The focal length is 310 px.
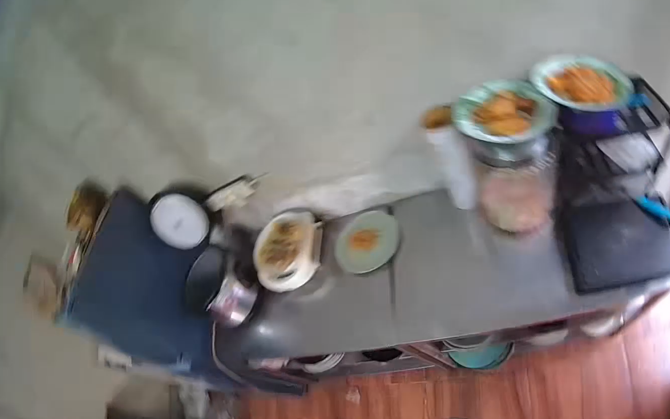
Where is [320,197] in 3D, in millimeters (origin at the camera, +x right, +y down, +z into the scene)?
(-48, -41, 1032)

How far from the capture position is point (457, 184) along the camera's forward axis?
75.7 cm

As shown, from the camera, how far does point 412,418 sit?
3.985ft

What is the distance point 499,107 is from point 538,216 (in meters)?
0.306

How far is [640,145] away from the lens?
46.8 cm

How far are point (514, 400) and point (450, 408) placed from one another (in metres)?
0.312

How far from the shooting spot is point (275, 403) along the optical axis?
5.290 ft

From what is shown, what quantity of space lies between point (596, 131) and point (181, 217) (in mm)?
1270

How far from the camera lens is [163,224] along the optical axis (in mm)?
1022

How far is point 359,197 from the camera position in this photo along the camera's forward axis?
1021 mm

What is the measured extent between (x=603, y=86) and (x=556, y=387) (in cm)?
127.0

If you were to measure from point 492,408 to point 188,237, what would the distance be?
4.774 ft

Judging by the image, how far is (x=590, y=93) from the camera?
1.362 feet

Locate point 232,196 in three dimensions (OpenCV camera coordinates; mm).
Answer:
(-330, -46, 960)

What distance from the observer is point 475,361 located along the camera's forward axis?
1.002 metres

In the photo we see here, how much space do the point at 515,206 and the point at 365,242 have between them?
44.8cm

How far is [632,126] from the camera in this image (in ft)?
1.530

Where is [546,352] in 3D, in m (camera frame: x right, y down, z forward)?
(0.914, 0.637, 1.033)
